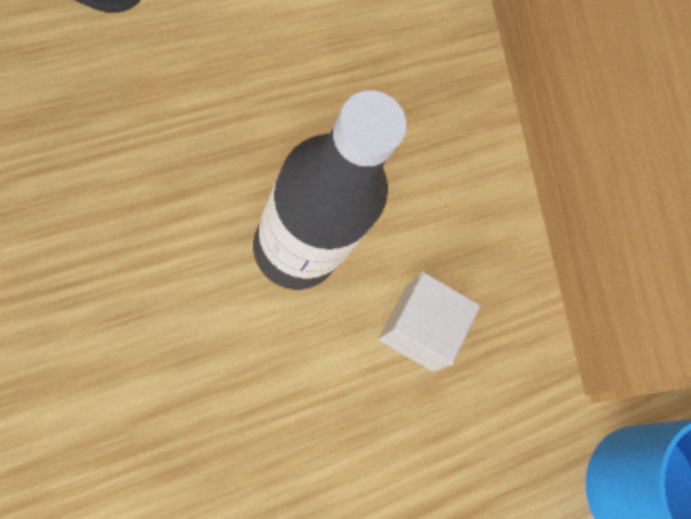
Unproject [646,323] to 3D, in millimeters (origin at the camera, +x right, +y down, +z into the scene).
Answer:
(183, 39, 540)

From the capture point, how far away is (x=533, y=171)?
2.167 feet

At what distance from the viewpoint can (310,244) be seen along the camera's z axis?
1.615ft

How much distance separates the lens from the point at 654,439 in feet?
1.816

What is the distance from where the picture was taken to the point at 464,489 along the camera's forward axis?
1.965 ft

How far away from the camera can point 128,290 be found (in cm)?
58.5

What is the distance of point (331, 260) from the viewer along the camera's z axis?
526 millimetres

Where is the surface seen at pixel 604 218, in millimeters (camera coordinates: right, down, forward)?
(167, -26, 571)

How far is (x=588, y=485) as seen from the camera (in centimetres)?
61.1

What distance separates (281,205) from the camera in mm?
481

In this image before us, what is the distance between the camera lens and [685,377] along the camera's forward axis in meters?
0.515
